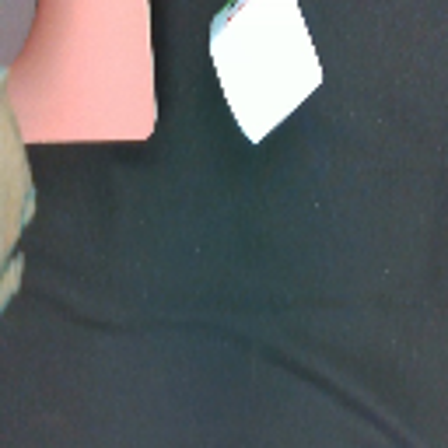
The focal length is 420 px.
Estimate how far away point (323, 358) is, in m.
0.353
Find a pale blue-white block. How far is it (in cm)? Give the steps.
Position in the image: (267, 64)
Endpoints: (221, 79), (310, 46)
Span in the image = sqrt((310 - 221)^2 + (79 - 46)^2) = 95 px
Actual span: about 4.9 cm
Distance from the camera = focal length * actual span / span in the image = 420 * 4.9 / 95 = 21.7 cm
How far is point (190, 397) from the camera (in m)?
0.361
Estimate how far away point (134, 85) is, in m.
0.253
